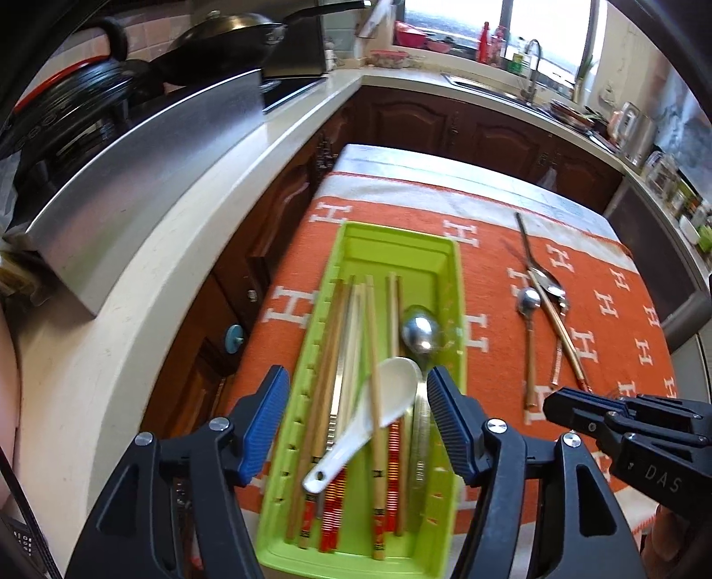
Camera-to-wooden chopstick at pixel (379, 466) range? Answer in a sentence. The camera is 17.2 cm from the wooden chopstick at pixel (379, 466).
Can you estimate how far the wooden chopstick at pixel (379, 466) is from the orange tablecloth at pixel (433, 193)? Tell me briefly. About 37.4 cm apart.
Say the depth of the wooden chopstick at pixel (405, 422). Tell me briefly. 19.7 cm, roughly.
